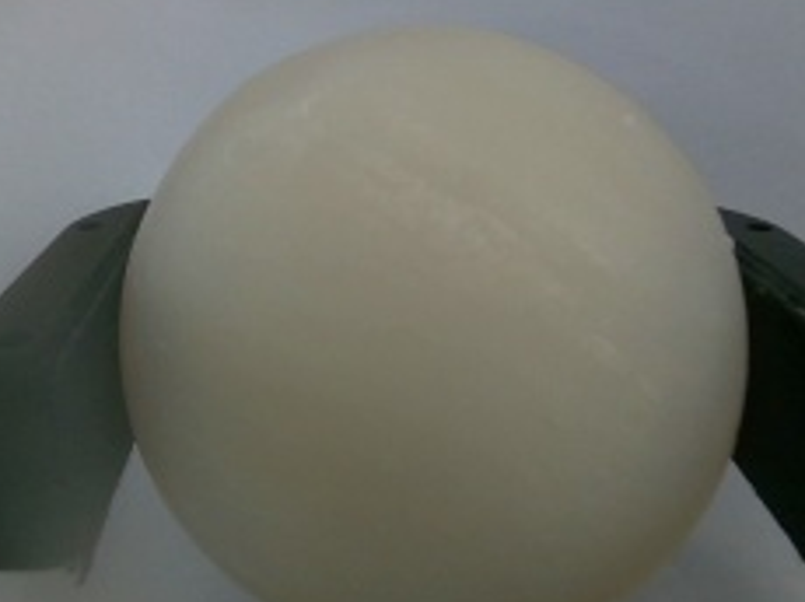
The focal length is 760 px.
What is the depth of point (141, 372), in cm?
7.7
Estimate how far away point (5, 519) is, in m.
0.068
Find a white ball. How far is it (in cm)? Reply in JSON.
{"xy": [435, 330], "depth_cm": 6.7}
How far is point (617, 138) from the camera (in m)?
0.075
